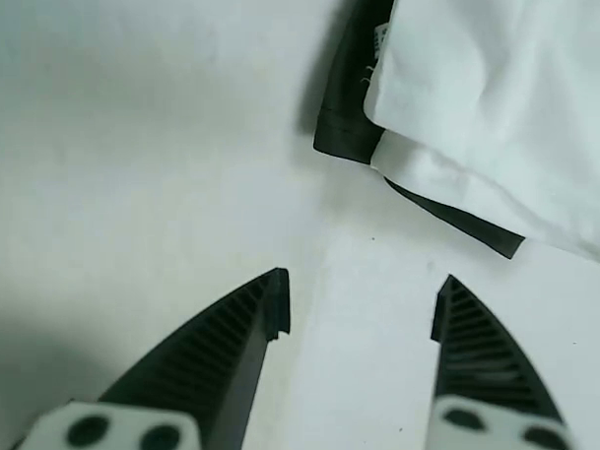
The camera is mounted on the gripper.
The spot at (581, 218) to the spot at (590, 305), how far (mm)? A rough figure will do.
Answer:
78 millimetres
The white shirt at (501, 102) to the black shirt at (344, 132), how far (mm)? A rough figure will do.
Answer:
63 millimetres
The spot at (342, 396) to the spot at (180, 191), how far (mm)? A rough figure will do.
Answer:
133 millimetres
